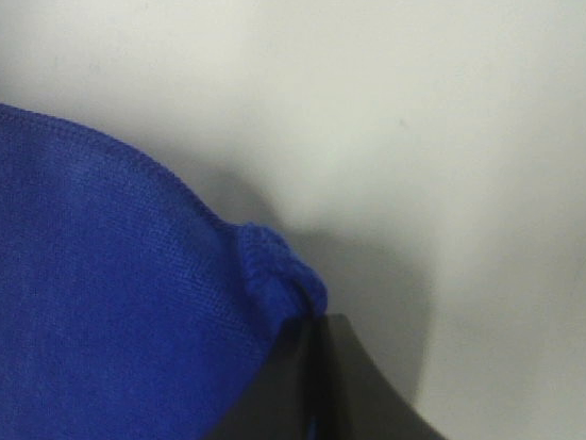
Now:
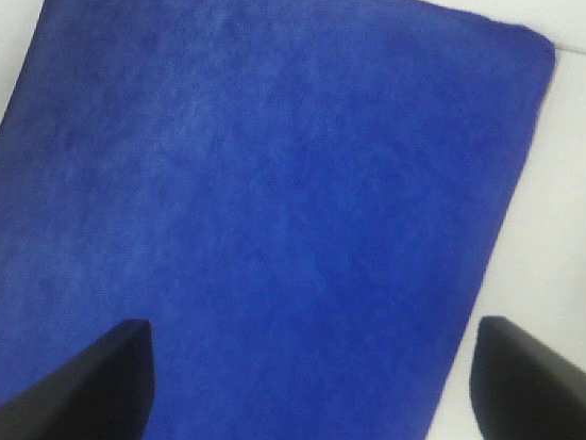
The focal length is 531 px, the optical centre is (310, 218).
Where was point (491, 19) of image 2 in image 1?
out of view
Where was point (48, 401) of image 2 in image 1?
on the gripper
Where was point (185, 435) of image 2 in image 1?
out of view
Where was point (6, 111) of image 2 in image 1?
out of view
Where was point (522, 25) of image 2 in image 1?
out of view
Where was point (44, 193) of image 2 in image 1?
out of view
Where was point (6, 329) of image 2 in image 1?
out of view
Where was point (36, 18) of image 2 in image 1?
out of view
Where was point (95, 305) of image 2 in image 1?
out of view
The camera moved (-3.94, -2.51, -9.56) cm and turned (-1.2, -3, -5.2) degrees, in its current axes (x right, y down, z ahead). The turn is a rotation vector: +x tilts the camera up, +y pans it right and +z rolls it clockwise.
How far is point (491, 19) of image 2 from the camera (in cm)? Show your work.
Match in image 1: out of view, so can't triangulate
Depth by eye ≈ 31.0 cm
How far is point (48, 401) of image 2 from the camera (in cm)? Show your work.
Match in image 1: it moves with the camera, so can't triangulate
Depth by eye ≈ 8.2 cm
